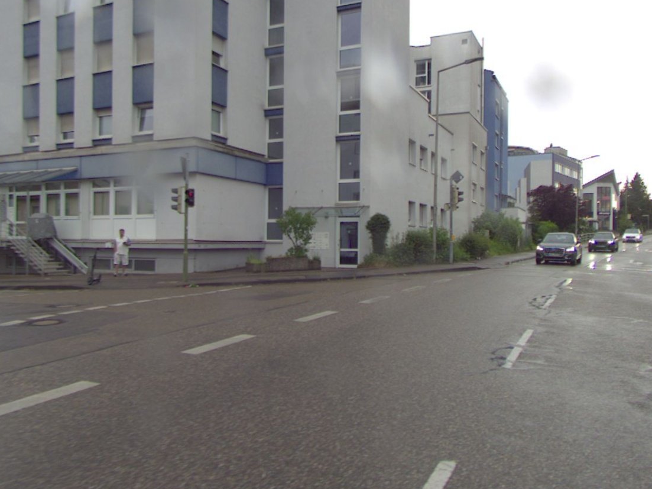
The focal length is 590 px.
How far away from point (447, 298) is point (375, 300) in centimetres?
179

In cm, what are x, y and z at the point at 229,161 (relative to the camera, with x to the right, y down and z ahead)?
(-405, -334, 2422)

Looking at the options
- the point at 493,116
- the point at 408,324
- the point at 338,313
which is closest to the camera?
the point at 408,324

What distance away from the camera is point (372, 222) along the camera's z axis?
78.0 ft

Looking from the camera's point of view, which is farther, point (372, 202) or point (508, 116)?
point (508, 116)

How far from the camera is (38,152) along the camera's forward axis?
84.4 ft

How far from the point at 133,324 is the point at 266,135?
19100 millimetres

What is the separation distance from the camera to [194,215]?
22.5m

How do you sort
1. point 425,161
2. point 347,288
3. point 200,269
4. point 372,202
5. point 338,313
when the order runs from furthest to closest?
point 425,161, point 372,202, point 200,269, point 347,288, point 338,313

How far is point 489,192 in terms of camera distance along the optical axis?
2075 inches

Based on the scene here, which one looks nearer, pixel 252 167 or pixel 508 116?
pixel 252 167

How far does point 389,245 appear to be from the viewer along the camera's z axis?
25420mm

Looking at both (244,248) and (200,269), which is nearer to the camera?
(200,269)

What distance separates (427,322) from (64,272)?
19276 mm

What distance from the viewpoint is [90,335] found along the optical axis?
8.08 meters

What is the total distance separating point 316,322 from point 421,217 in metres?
25.3

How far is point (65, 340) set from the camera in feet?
25.4

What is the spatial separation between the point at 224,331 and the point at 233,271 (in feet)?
44.5

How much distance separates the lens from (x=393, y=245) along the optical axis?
2417 cm

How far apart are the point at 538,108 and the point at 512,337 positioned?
5111 cm

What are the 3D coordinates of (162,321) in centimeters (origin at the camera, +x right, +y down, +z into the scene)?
(-264, 120, 933)

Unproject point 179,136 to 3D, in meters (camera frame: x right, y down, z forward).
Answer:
(-5.76, -4.09, 22.79)

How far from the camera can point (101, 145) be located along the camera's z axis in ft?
80.1
